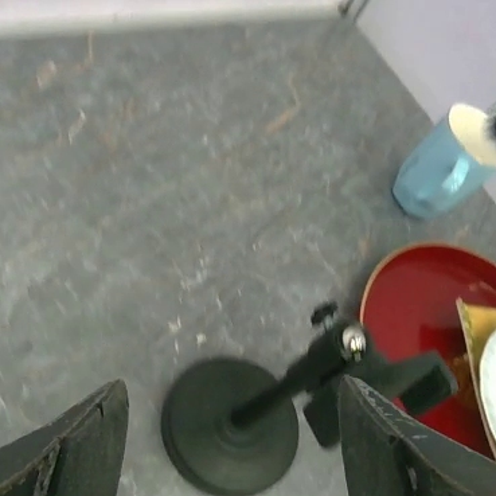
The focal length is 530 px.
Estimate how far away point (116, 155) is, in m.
0.489
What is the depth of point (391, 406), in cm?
11.4
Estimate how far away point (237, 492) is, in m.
0.388
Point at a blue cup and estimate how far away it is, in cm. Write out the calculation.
Location: (429, 172)
Edges: (423, 140), (473, 190)
Size in pixels = sqrt((473 - 423)^2 + (190 - 140)^2) = 71 px
Real size ≈ 7.6 cm
Depth = focal length * real size / size in pixels = 530 * 7.6 / 71 = 56.7 cm
